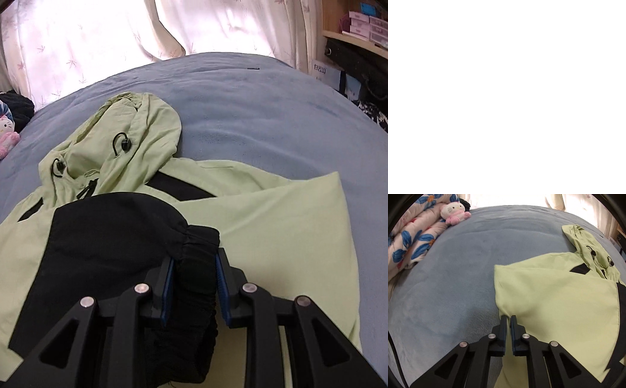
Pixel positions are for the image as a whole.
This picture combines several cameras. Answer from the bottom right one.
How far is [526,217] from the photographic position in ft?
0.986

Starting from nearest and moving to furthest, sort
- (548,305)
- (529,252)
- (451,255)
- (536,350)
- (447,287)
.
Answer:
1. (536,350)
2. (548,305)
3. (447,287)
4. (529,252)
5. (451,255)

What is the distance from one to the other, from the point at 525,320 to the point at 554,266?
12.2 centimetres

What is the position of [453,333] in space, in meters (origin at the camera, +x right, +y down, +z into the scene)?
(-0.083, 0.060, 0.118)

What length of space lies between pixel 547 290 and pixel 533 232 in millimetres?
219

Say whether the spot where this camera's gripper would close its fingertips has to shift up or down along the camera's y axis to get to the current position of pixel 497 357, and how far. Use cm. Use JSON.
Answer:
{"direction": "down", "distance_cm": 5.3}

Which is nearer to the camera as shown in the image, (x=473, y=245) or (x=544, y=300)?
(x=544, y=300)

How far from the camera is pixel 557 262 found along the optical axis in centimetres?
16.3

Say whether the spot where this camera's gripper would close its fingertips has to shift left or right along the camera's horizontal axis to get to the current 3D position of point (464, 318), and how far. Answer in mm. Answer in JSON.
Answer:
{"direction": "left", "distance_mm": 64}

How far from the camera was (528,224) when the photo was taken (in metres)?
0.262

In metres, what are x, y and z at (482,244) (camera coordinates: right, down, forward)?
(-0.068, -0.141, 0.222)

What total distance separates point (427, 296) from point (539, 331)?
0.779ft

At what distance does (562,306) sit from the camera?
121 mm

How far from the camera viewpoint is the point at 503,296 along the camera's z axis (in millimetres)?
141

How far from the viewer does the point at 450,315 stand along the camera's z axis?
0.132 metres

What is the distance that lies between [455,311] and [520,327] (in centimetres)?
10.8

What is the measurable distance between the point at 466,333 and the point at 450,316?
0.144 feet

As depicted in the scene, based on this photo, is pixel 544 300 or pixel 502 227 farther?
pixel 502 227

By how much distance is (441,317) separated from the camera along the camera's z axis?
0.428ft

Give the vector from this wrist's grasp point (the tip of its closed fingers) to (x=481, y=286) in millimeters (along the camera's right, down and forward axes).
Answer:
(-43, -49, 24)

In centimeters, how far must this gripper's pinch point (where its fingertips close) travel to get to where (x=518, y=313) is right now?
1.9

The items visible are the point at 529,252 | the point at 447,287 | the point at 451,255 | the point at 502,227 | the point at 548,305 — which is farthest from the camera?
the point at 502,227

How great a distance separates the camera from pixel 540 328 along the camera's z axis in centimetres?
11.3

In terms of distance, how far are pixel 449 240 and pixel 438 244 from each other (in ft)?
0.261

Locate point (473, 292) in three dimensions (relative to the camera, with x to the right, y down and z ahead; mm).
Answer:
(-57, -5, 151)

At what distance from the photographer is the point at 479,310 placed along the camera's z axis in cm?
13.4

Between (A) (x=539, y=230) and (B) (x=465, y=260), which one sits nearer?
(B) (x=465, y=260)
